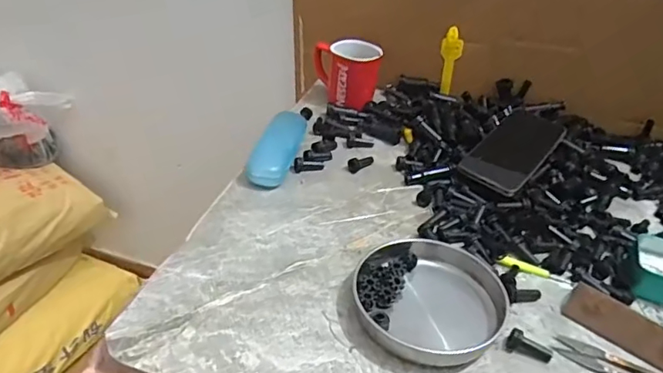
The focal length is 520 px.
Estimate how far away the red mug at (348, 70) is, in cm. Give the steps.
Edges: (349, 38), (349, 108)
Real size ≈ 10.5 cm
Apparent size = 108 − 38 = 70 px
Distance from the camera = focal length × real size / apparent size = 520 × 10.5 / 70 = 78.0 cm
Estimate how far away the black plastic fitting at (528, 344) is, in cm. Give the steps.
Edges: (507, 336), (549, 362)
Real size ≈ 4.3 cm
Apparent size = √((549 − 507)² + (362 − 336)²) = 49 px
Distance from the camera = focal length × real size / apparent size = 520 × 4.3 / 49 = 45.6 cm
